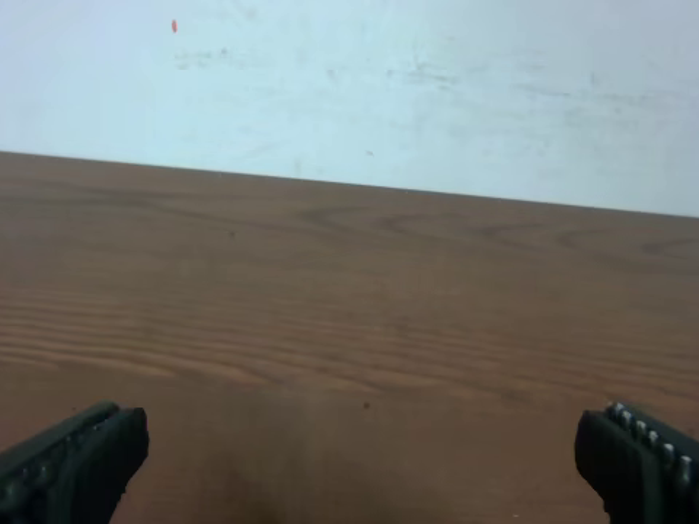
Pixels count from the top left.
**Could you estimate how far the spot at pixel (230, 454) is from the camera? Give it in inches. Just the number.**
10.6

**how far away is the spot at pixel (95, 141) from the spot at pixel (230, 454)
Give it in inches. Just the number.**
18.9

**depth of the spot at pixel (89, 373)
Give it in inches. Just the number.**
12.3

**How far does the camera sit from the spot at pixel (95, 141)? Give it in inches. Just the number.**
23.2

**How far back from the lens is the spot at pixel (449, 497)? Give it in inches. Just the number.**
10.2

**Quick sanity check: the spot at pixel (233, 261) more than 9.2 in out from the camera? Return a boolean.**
true

